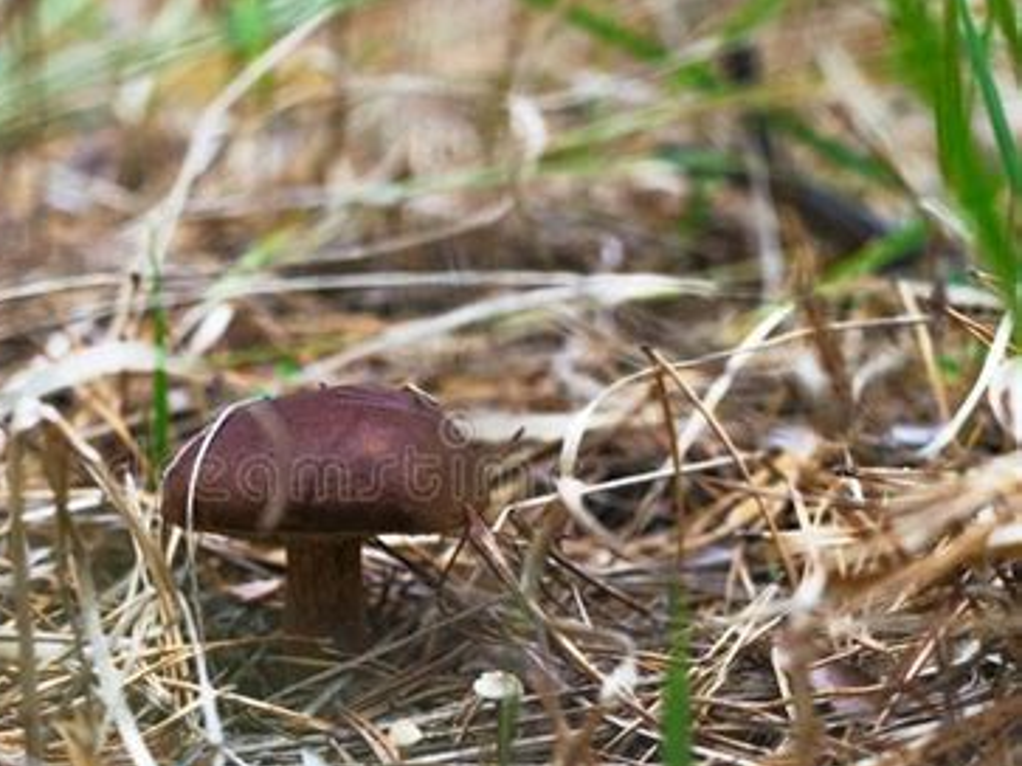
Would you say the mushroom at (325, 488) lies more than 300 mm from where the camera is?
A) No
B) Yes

B

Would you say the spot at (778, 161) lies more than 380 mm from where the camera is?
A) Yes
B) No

A

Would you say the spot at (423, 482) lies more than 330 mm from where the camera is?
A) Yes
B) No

A

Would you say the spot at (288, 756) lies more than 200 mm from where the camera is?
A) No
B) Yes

B

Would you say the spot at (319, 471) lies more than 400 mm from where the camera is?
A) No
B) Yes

B

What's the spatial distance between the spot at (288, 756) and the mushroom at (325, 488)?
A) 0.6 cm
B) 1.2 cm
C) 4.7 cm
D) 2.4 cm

C

